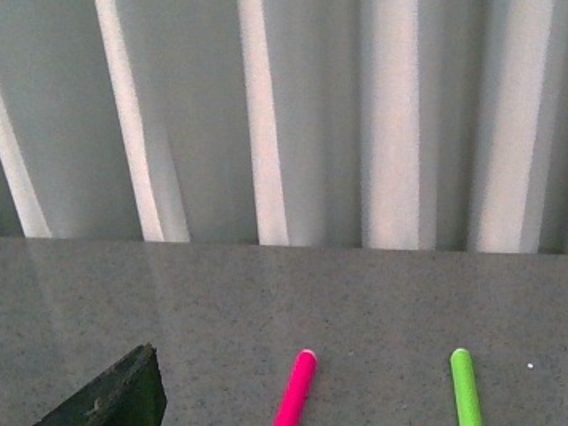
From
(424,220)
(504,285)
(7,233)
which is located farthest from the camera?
(7,233)

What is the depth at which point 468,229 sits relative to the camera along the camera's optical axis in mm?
667

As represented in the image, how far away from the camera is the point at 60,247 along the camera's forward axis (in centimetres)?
69.5

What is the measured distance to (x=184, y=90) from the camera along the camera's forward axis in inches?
24.85

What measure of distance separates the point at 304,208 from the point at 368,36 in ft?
0.621

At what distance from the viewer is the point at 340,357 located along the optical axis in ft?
1.656

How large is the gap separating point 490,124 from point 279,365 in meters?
0.295

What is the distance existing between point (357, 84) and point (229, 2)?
0.456 ft

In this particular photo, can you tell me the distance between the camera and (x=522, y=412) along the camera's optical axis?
434 mm

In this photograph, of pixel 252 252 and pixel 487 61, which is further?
pixel 252 252

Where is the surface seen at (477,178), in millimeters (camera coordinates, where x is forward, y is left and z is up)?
(623, -194, 35)

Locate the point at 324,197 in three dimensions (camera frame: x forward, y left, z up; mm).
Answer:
(669, -43, 16)

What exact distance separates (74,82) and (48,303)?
0.214m

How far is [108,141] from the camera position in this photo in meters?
0.689

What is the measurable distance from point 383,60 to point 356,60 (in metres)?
0.048

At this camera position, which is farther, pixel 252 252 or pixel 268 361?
pixel 252 252

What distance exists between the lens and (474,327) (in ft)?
1.728

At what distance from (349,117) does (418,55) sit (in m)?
0.115

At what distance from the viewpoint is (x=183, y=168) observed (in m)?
0.669

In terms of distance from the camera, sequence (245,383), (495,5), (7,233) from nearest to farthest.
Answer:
(245,383)
(495,5)
(7,233)

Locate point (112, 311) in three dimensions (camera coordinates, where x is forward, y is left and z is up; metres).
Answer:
(0.588, 0.151, -0.088)

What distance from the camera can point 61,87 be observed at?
64.7 centimetres

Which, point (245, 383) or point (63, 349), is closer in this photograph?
point (245, 383)
